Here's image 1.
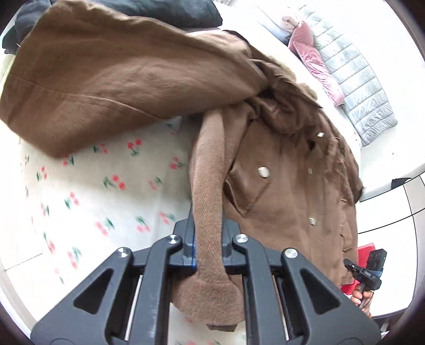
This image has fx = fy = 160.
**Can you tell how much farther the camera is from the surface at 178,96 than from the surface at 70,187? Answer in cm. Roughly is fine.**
Around 3 cm deeper.

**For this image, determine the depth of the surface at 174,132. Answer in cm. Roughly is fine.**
Approximately 16 cm.

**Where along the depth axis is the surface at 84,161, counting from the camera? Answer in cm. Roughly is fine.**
Around 10 cm.

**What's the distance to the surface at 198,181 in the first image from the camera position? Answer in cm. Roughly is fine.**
Close to 10 cm.

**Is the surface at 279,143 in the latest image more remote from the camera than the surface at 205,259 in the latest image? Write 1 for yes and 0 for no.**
1

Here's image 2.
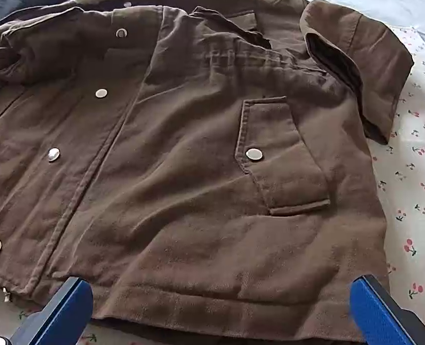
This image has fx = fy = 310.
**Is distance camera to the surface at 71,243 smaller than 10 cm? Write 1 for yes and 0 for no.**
0

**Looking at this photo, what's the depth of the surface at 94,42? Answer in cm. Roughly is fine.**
I'd estimate 35 cm.

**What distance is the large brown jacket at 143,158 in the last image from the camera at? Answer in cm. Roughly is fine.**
It's 27 cm away.

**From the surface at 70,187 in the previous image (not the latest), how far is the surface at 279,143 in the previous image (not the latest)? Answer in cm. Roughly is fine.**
Looks like 26 cm.

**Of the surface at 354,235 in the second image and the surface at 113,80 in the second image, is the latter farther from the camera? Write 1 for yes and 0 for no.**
1

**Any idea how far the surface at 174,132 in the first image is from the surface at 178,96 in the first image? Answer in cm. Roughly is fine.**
~5 cm

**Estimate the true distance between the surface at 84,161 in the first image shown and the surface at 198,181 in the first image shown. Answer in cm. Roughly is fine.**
roughly 9 cm

